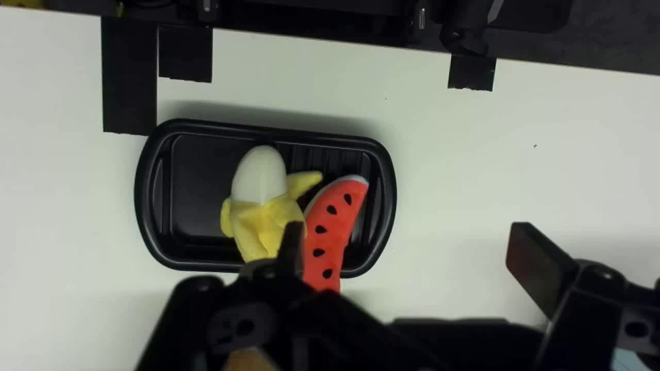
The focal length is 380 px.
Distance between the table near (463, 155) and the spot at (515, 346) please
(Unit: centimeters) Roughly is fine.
35 centimeters.
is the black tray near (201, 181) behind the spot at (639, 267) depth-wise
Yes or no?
No.
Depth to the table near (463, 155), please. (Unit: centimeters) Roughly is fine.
42 centimeters.
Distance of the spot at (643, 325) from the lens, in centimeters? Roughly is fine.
11 centimeters.
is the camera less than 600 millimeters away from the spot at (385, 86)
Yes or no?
Yes.
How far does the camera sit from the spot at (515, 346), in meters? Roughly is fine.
0.09 meters.
